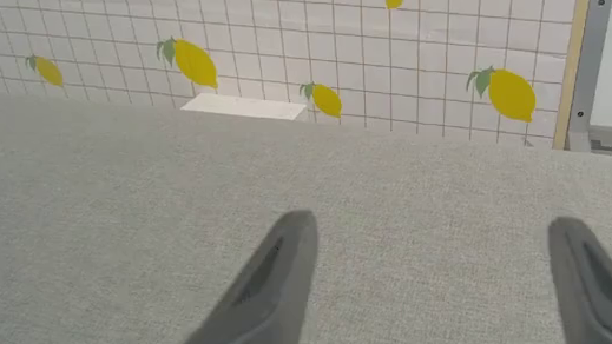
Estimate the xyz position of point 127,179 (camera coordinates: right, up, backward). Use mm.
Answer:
(-128, -6, -461)

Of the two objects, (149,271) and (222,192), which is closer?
(149,271)

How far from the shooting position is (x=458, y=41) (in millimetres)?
939

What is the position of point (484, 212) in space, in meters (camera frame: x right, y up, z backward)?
(0.124, -0.028, -0.390)

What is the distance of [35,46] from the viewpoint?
4.183 feet

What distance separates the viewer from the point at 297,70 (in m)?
1.082

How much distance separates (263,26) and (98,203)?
691 millimetres

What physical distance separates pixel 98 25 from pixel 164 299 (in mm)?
967

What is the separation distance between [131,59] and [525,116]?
75.9 cm

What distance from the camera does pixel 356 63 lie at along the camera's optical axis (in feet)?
3.378

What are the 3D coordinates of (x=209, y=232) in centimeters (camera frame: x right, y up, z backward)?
(-6.0, -3.9, -39.4)

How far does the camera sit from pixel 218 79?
1.154 meters

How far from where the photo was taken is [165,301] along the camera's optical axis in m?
0.344

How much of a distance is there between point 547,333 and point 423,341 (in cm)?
6.6

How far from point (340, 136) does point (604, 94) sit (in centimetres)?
78.4

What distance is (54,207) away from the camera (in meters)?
0.433

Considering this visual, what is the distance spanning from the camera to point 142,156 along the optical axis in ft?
1.631

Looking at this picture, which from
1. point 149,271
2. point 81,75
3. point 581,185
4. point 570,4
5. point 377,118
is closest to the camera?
point 149,271

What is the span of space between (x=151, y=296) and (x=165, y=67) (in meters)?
0.898

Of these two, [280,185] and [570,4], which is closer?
[280,185]

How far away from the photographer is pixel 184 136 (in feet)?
1.741

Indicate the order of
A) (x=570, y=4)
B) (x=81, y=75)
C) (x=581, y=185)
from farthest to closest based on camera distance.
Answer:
(x=81, y=75), (x=570, y=4), (x=581, y=185)
